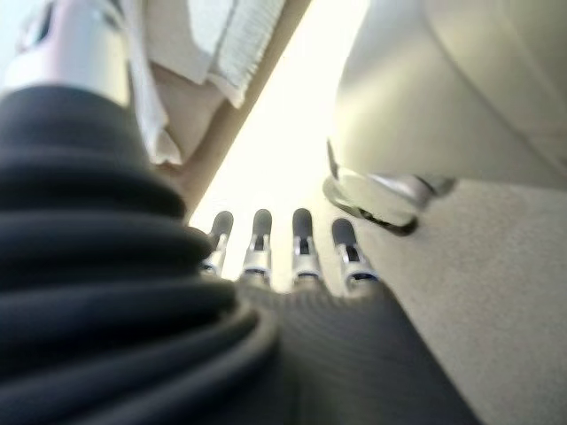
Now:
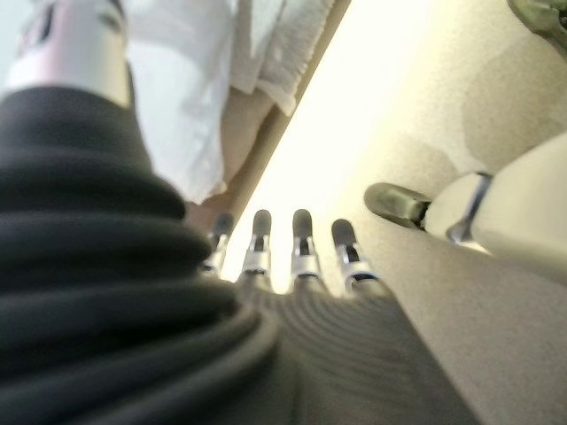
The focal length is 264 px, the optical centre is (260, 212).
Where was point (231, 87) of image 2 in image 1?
[181, 76]
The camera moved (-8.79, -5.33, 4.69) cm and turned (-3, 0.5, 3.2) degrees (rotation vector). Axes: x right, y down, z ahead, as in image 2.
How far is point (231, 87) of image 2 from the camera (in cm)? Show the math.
In image 1: (181, 76)
Lens distortion: small
Without the rotation = (181, 76) rotated by (3, -0.5, -3.2) degrees = (168, 62)
Disparity in x = 168 − 231 = -63 px
Pixels from centre = 168 − 260 = -92 px
Depth = (focal length × move right − pixels from centre × move ahead) / disparity = (264 × (-8.79) − (-92) × 4.69) / (-63) = (-2320.56 − (-431.48)) / (-63) = -1889.08 / (-63) = 30.0 cm
